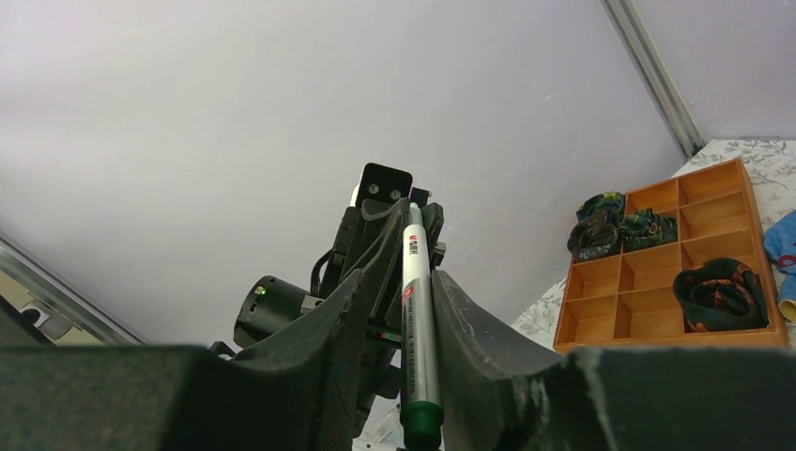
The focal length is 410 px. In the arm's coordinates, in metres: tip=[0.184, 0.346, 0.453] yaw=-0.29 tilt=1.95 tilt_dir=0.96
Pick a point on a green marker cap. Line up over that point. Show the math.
Green marker cap: at (421, 413)
Spot straight below the gripper: (399, 280)
Offset right in the picture: about 0.000 m
Offset up in the picture: about -0.057 m
Picture right, in the arm's axes = (cos(yaw), sin(yaw)) = (cos(-0.29), sin(-0.29)) = (0.958, -0.286)
Picture up, in the arm's axes = (-sin(yaw), cos(yaw)) = (0.286, 0.958)
Move = offset right * picture right + offset up * picture up = 0.000 * (0.958, -0.286) + (-0.057) * (0.286, 0.958) = (-0.016, -0.055) m
New position = tip + move = (0.184, 0.346) + (-0.016, -0.055) = (0.168, 0.291) m
Distance to move = sqrt((-0.016)^2 + (-0.055)^2) = 0.057 m
Lined up before moving (within 0.02 m)? 0.057 >= 0.02, so no
